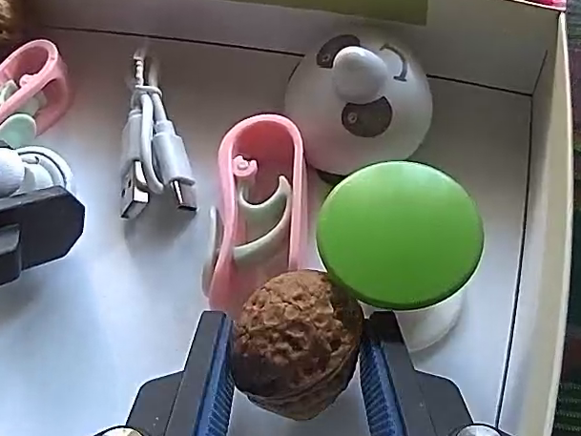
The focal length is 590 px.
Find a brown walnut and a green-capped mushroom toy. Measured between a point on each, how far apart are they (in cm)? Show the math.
Brown walnut: pixel (294, 352), depth ≈ 10.3 cm
Green-capped mushroom toy: pixel (398, 233), depth ≈ 11.3 cm
Gap across the image ≈ 2.9 cm
Depth gap = 11.3 - 10.3 = 1.0 cm
Straight-line distance = sqrt(gap across the image^2 + depth gap^2) = sqrt(2.9^2 + 1.0^2) = 3.1 cm
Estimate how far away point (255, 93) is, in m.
0.175
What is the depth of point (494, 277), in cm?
13.8
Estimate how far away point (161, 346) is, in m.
0.136
